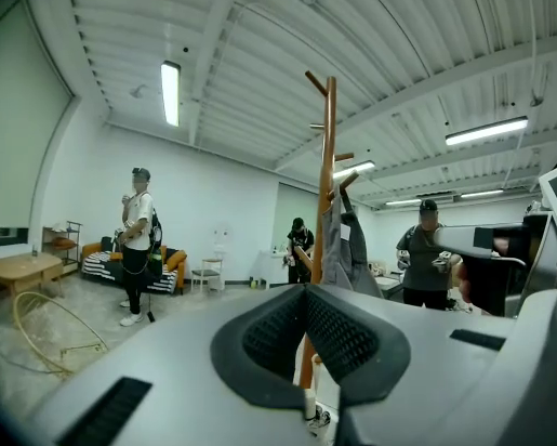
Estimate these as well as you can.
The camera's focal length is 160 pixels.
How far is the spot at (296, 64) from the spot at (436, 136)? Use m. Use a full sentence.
A string stretched from the spot at (296, 64) to the spot at (436, 136) would measure 3.13m.
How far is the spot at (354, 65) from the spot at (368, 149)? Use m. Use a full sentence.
A string stretched from the spot at (354, 65) to the spot at (368, 149) would measure 2.26m.
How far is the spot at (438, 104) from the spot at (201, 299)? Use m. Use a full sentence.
A string stretched from the spot at (438, 104) to the spot at (201, 299) would measure 5.81m.
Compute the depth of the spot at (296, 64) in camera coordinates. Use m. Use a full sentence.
From the lens, the spot at (296, 64) is about 1.62m away.
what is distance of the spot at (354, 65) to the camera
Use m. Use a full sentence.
Relative to the camera, the spot at (354, 65) sits at a depth of 1.42m.
